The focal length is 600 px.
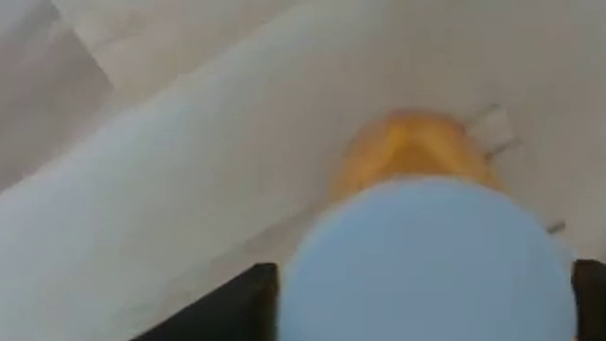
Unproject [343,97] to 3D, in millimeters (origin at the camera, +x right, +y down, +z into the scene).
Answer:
(11, -18, 150)

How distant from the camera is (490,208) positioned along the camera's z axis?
83mm

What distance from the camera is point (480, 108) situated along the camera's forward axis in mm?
146

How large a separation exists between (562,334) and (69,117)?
0.427 feet

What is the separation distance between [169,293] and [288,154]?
0.176 ft

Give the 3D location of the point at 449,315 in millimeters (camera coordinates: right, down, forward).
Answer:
(21, 21, 84)

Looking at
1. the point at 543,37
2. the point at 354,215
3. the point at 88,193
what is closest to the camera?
the point at 354,215

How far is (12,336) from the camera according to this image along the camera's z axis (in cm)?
18.3

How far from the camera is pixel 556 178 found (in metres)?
0.149

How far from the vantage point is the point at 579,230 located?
0.152 meters

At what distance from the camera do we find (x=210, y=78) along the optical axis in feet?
0.504

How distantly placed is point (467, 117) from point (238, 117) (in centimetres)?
5.8

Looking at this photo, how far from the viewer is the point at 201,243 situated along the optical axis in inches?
6.56

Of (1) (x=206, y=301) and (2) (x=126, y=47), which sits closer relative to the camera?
(1) (x=206, y=301)

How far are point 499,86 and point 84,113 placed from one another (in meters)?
0.105

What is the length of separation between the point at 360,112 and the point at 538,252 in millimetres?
75

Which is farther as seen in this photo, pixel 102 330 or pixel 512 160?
pixel 102 330

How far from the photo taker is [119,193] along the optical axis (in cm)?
16.6

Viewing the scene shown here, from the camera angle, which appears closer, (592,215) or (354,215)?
(354,215)

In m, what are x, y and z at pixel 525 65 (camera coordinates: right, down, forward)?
(0.054, -0.026, 0.142)

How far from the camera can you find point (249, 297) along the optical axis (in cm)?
9.1

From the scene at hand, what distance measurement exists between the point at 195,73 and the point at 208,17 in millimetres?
14

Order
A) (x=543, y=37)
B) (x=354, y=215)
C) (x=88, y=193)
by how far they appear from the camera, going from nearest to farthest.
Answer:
(x=354, y=215)
(x=543, y=37)
(x=88, y=193)
